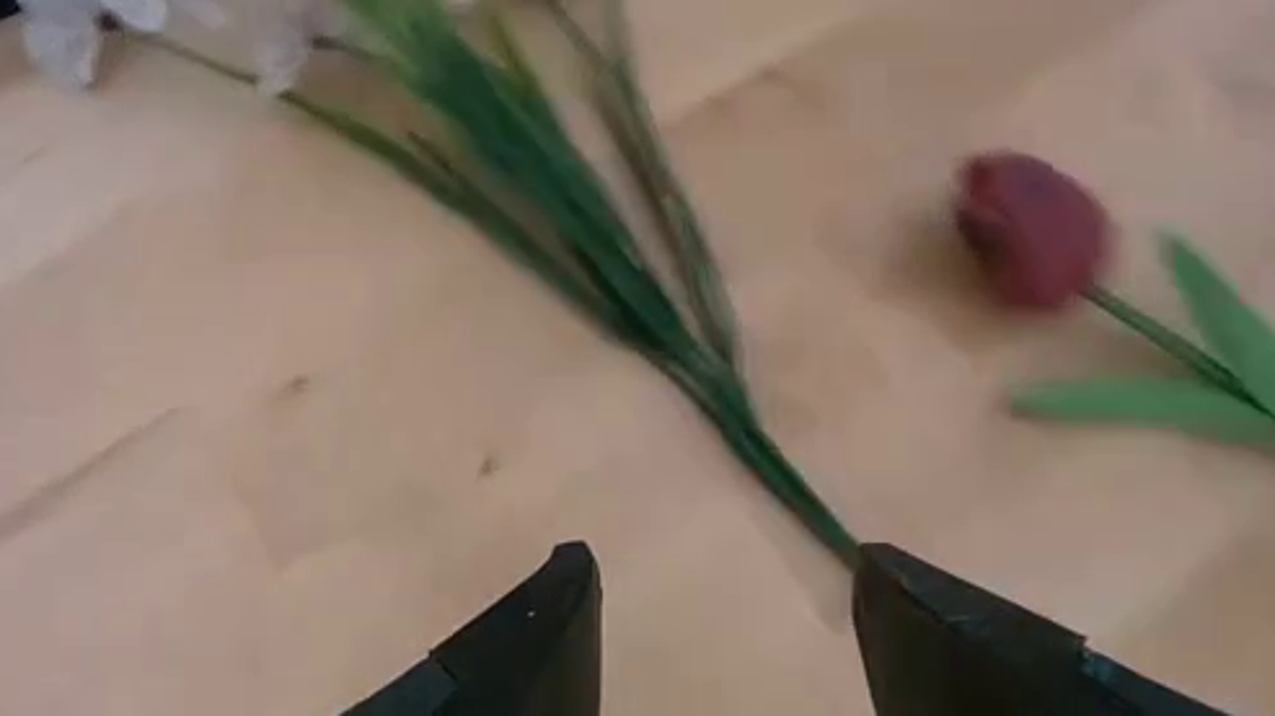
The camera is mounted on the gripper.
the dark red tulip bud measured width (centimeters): 3.3
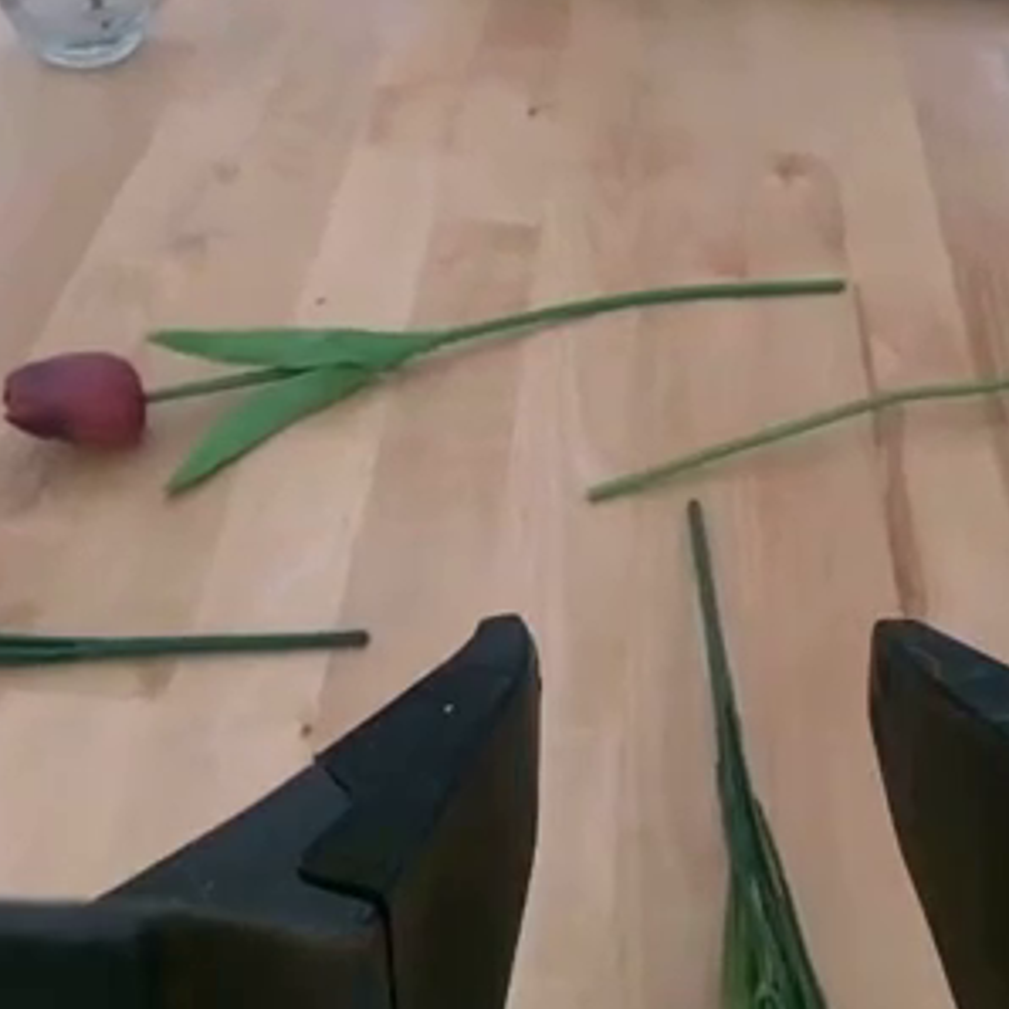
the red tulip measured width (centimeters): 3.1
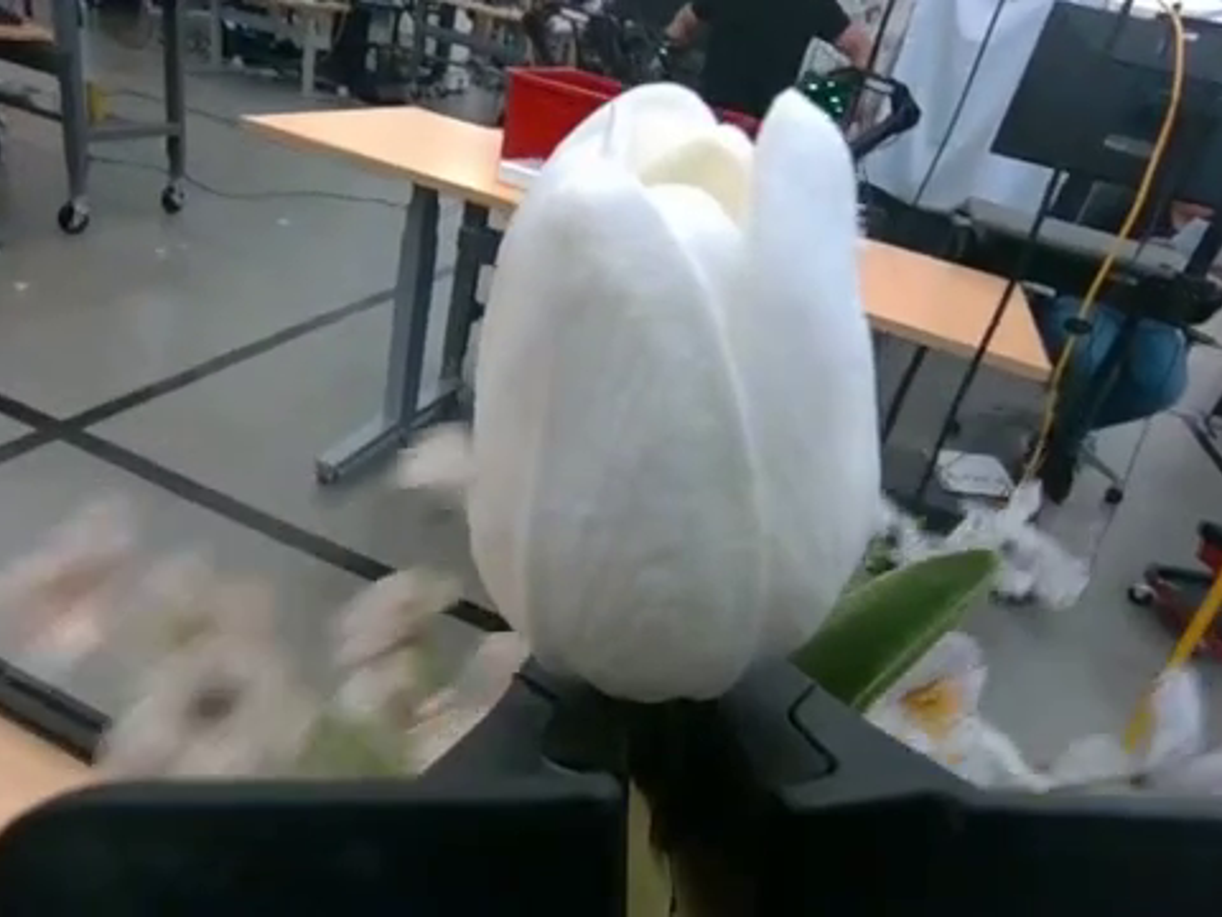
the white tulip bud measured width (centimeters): 3.9
